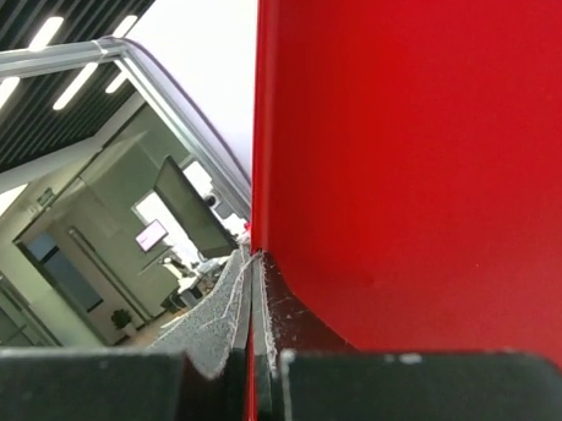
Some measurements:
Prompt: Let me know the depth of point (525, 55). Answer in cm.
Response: about 15.4 cm

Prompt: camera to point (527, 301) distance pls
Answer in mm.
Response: about 167 mm

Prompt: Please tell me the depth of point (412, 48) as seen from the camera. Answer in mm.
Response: about 154 mm

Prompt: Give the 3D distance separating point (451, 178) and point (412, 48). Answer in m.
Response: about 0.045 m

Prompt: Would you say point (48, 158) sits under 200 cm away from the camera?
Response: no

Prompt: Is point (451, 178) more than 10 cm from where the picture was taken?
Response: yes

